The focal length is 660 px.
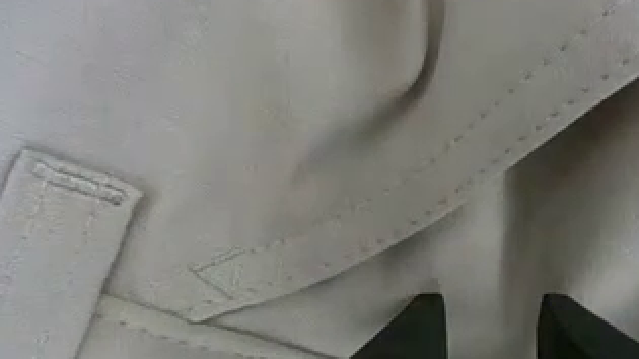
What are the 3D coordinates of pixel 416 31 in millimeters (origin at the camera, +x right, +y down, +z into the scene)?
(16, -24, 107)

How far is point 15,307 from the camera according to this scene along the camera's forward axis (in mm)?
110

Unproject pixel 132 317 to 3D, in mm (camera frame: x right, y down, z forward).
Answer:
(-30, 23, 113)

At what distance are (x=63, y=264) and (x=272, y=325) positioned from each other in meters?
0.035

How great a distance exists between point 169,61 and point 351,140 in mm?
32

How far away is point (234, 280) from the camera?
4.43 inches

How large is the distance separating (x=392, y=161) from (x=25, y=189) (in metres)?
0.058

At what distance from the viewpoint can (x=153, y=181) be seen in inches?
4.41

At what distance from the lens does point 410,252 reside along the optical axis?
0.373ft

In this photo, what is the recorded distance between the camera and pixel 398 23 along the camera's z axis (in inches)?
4.26

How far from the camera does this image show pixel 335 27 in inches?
4.28

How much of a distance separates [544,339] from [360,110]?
4.7cm

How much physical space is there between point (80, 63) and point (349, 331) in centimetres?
6.2

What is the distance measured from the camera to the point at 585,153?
109 mm

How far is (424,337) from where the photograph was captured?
8.4cm

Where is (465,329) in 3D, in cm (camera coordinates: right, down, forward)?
(2.6, 2.7, 11.5)

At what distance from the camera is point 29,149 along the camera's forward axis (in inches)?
4.32
